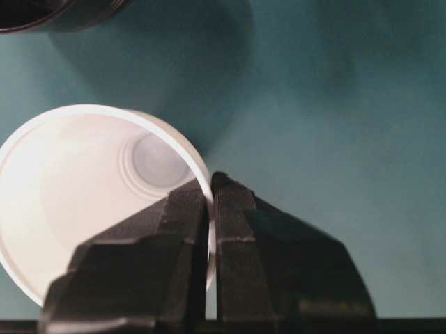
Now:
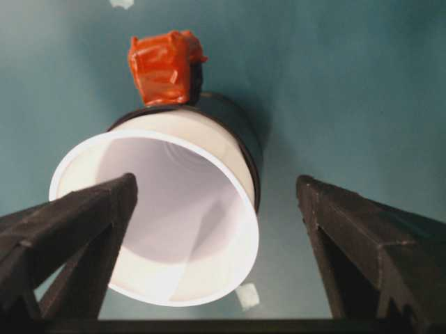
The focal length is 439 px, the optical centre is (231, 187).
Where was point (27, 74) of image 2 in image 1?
out of view
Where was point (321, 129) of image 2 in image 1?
out of view
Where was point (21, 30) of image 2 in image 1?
out of view
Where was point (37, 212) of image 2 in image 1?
on the gripper
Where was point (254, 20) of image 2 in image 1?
out of view
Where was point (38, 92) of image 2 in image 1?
out of view
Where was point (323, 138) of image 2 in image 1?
out of view
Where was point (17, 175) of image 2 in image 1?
out of view
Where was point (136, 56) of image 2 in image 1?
out of view
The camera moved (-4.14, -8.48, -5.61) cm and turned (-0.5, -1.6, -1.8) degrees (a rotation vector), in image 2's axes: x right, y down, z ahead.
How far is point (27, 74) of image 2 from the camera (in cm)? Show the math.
Same point in image 1: out of view, so can't triangulate
Estimated depth ≈ 23.5 cm
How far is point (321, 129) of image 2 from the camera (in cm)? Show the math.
Same point in image 1: out of view, so can't triangulate
Estimated depth ≈ 23.0 cm
